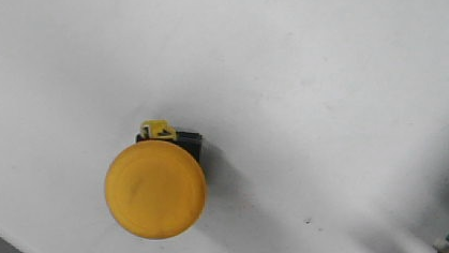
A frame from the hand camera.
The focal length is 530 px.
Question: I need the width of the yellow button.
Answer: 3.8 cm

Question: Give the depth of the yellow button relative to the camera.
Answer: 19.9 cm

